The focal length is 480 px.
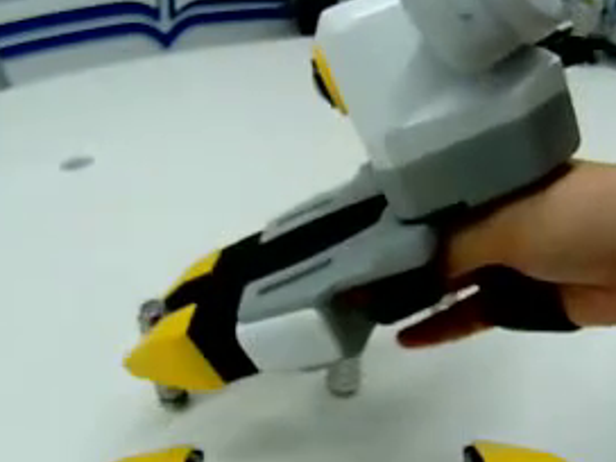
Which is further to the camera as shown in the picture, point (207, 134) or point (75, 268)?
point (207, 134)

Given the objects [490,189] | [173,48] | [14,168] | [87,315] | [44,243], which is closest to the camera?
[490,189]

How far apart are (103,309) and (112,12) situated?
2115 mm

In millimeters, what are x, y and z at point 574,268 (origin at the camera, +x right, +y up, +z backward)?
(77, -11, -124)

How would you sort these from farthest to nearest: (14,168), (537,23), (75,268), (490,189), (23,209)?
(14,168) > (23,209) > (75,268) > (490,189) > (537,23)

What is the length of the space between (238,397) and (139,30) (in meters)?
2.25

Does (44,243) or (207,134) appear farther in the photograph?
(207,134)

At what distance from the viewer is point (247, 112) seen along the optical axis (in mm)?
629

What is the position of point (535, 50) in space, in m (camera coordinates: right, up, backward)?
(0.062, 0.050, -0.115)

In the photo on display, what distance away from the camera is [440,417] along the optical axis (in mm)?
207

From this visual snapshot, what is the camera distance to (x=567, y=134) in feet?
0.40

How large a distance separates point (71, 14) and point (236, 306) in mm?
2183

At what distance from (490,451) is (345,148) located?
1.435ft

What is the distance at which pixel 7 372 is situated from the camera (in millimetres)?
218

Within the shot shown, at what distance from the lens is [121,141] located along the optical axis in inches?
21.00

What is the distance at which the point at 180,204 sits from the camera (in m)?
0.39

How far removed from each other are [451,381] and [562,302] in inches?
3.70

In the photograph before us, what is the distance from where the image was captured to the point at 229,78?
32.72 inches

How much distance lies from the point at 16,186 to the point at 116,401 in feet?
1.04

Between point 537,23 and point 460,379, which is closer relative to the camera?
point 537,23

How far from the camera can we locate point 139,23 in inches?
80.28

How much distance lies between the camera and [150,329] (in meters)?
0.19

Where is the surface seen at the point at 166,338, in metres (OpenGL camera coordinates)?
(-0.050, -0.038, -0.160)
